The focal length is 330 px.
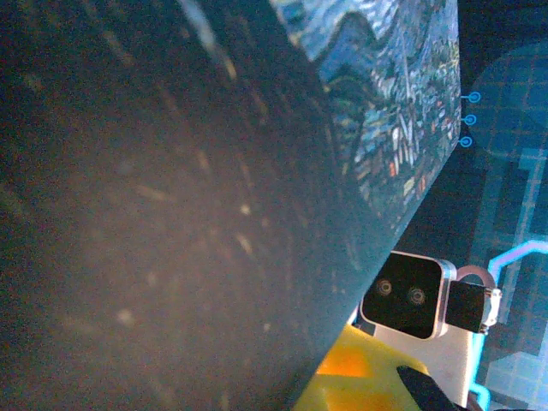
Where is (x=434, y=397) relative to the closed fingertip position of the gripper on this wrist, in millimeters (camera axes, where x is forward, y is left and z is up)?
(-39, -25, 3)

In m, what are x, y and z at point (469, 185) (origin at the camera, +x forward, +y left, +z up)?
(0.571, -0.338, 0.034)

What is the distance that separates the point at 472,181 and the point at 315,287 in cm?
61.5

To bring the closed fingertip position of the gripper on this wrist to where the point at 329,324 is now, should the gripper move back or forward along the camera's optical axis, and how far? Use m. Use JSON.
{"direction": "back", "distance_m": 0.034}

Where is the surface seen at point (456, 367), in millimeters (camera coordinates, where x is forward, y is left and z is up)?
(167, -93, -82)

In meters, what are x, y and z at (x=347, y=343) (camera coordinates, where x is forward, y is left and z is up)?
(0.069, -0.015, -0.029)

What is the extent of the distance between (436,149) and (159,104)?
0.264 ft

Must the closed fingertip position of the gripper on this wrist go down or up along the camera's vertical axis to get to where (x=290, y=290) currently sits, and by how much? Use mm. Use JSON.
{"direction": "up", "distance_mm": 21}

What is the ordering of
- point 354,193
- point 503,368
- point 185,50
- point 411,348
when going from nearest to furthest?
point 185,50 < point 354,193 < point 411,348 < point 503,368

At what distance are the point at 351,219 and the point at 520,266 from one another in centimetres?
63.9

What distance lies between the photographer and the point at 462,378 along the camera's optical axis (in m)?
0.167

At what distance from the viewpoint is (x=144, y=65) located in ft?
0.110

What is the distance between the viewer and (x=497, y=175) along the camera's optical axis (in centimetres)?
55.1

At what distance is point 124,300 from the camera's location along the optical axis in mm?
34

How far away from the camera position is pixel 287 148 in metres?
0.047

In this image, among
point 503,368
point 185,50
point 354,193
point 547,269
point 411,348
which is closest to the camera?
point 185,50

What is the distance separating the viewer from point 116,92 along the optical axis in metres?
0.032

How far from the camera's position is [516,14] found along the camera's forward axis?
0.516 m

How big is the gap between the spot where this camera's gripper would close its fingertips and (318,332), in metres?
0.039

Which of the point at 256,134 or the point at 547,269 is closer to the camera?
the point at 256,134

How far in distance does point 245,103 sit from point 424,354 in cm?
17.6

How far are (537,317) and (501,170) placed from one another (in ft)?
0.822

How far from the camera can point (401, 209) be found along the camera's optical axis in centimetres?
7.8

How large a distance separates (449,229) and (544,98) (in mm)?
249

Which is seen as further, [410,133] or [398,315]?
[398,315]

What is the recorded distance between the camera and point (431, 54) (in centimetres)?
8.2

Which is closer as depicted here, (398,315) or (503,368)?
(398,315)
